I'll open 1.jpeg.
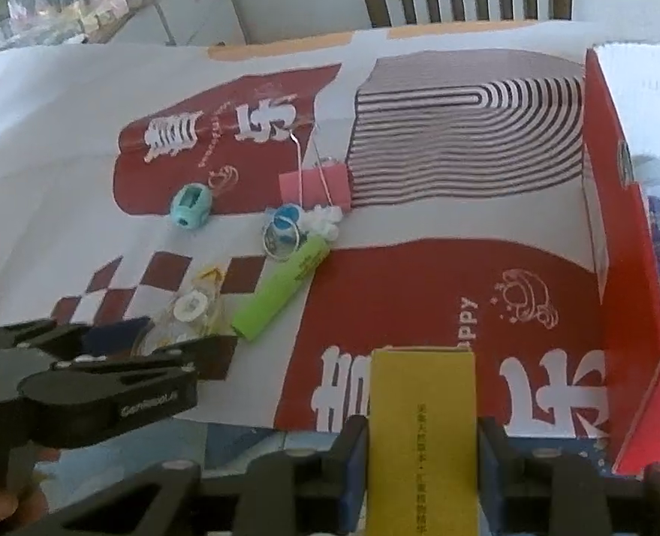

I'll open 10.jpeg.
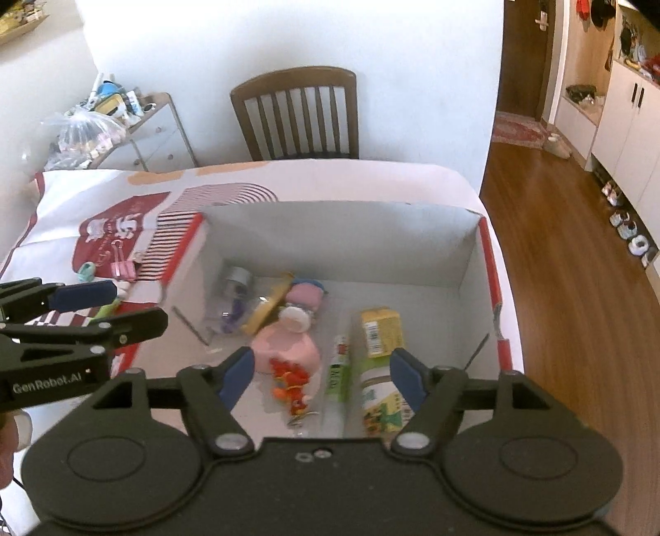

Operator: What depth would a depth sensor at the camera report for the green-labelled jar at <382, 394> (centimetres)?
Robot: Around 22.2 cm
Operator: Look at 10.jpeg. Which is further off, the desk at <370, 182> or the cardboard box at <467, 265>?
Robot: The desk
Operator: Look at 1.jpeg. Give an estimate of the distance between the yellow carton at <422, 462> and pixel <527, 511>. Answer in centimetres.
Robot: Around 3.9 cm
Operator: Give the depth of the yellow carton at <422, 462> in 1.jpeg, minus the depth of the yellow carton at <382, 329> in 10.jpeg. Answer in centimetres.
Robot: -10.5 cm
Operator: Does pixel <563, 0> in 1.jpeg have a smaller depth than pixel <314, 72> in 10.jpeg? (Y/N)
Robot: N
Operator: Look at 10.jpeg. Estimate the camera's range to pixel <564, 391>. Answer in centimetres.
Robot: Around 85.4 cm
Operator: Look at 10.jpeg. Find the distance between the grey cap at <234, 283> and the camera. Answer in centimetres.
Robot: Around 32.6 cm
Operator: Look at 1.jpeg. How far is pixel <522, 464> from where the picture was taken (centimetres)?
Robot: Around 9.3 cm
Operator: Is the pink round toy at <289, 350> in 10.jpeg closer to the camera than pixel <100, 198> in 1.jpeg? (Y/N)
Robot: Y
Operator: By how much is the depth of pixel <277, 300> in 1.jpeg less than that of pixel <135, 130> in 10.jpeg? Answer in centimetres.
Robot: 49.9 cm
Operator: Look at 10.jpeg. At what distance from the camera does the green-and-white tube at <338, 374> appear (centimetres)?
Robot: Around 26.3 cm
